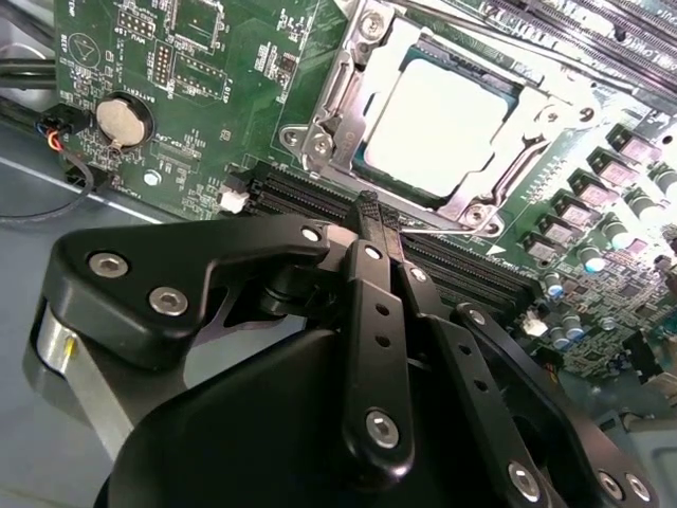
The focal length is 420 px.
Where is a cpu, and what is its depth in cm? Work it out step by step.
Pixel: (440, 127)
Edges: (407, 182), (464, 77)
Size in pixels = √((464 − 407)² + (182 − 77)²) = 119 px
Physical size ≈ 4.3 cm
Depth = focal length × physical size ÷ size in pixels = 420 × 4.3 ÷ 119 = 15.2 cm
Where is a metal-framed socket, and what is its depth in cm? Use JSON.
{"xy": [339, 105], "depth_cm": 15.3}
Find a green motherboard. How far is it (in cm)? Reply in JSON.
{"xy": [202, 75], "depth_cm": 15.9}
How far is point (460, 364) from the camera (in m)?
0.085
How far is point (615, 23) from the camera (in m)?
0.129
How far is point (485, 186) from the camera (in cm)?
16.5
